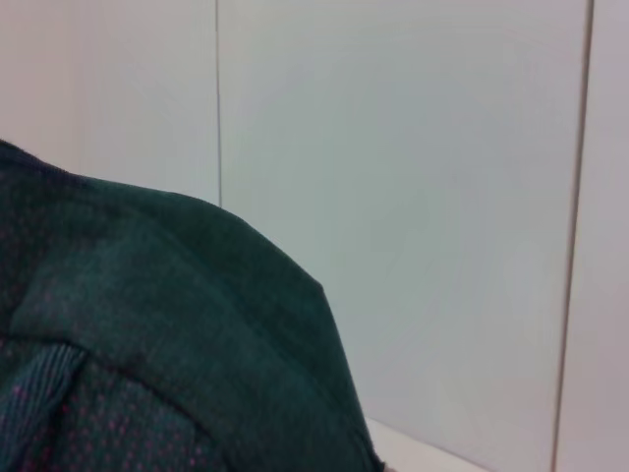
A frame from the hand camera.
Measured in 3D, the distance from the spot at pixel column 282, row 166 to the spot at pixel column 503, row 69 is twenty-two centimetres.
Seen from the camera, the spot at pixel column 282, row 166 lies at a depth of fifty-four centimetres.
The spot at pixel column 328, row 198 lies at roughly fifty-one centimetres from the camera.
